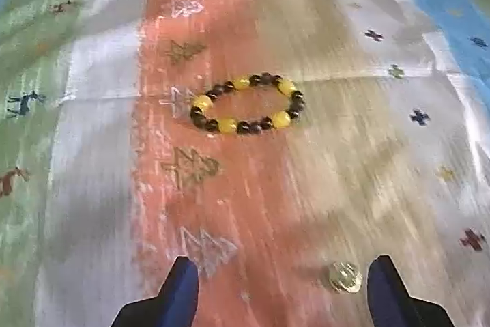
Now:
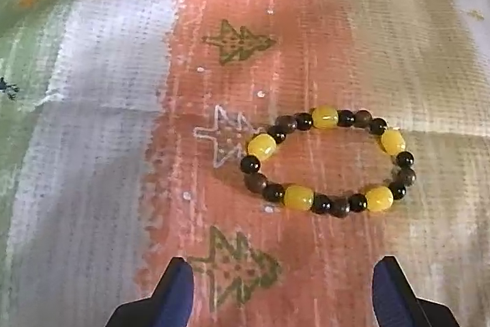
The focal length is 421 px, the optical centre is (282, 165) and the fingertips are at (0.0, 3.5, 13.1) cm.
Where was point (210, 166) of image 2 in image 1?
[171, 117]
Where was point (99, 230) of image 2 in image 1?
[107, 158]
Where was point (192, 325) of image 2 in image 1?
[167, 199]
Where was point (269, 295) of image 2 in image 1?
[214, 179]
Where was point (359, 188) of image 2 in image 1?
[267, 115]
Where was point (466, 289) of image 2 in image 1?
[355, 167]
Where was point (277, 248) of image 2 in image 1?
[217, 154]
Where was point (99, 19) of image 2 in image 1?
[92, 50]
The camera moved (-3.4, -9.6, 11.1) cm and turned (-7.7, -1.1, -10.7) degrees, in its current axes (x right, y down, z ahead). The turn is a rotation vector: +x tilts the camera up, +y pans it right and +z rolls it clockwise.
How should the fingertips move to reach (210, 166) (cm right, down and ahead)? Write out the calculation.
Same point in image 1: (171, 117)
Lens distortion: small
Without the rotation = (171, 117) rotated by (7.7, 1.1, 10.7) degrees = (193, 39)
Disparity in y = 39 − 166 = -127 px
Pixels from centre = 39 − 165 = -126 px
Depth = (focal length × move down − pixels from centre × move ahead) / disparity = (421 × (-9.6) − (-126) × 11.1) / (-127) = (-4041.6 − (-1398.6)) / (-127) = -2643 / (-127) = 20.8 cm
Right of the camera = (x − centre x) × depth / focal length = (210 − 282) × 20.8 / 421 = -3.6 cm
Down from the camera = (y − centre y) × depth / focal length = (166 − 165) × 20.8 / 421 = 0.0 cm
From the fingertips = (right, down, depth) − fingertips = (-3.6, 0.0, 20.8) − (0.0, 3.5, 13.1) = (-3.6, -3.5, 7.7) cm
Would closing now pinch that exact spot? no
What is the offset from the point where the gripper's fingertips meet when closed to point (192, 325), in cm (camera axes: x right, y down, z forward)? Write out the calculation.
Same point in image 1: (167, 199)
Lens distortion: large, but it mostly cancels out here
Without the rotation = (167, 199) rotated by (7.7, 1.1, 10.7) degrees = (176, 121)
Disparity in y = 121 − 325 = -204 px
Pixels from centre = 121 − 165 = -44 px
Depth = (focal length × move down − pixels from centre × move ahead) / disparity = (421 × (-9.6) − (-44) × 11.1) / (-204) = (-4041.6 − (-488.4)) / (-204) = -3553.2 / (-204) = 17.4 cm
Right of the camera ≈ -4.0 cm
Down from the camera ≈ 7.1 cm
From the fingertips = (right, down, depth) − fingertips = (-4.0, 7.1, 17.4) − (0.0, 3.5, 13.1) = (-4.0, 3.6, 4.3) cm
Would closing now pinch that exact spot? no
